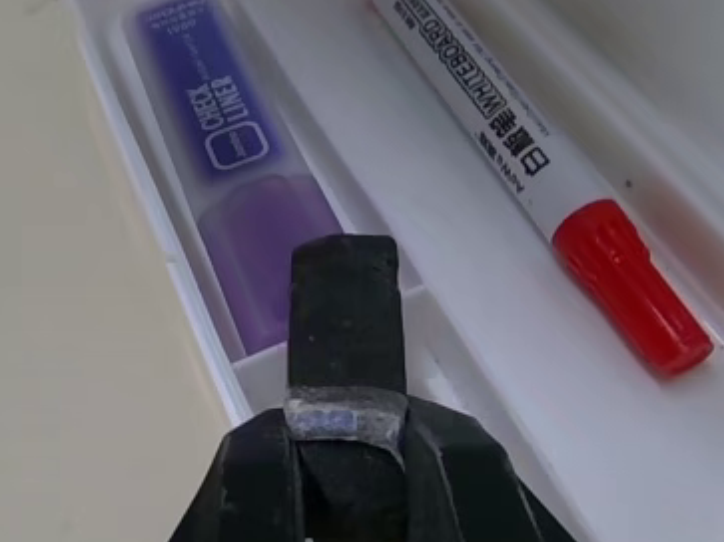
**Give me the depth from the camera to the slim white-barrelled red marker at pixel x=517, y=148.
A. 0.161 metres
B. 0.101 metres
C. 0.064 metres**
A. 0.161 metres

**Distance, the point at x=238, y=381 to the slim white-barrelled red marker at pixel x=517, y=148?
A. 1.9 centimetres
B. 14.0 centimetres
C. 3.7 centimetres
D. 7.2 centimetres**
D. 7.2 centimetres

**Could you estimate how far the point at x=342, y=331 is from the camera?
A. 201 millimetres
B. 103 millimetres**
B. 103 millimetres

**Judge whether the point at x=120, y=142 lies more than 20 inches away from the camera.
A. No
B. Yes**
A. No

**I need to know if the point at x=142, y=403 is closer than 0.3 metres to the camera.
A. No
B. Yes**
B. Yes

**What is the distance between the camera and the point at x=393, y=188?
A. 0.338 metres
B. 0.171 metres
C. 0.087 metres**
B. 0.171 metres

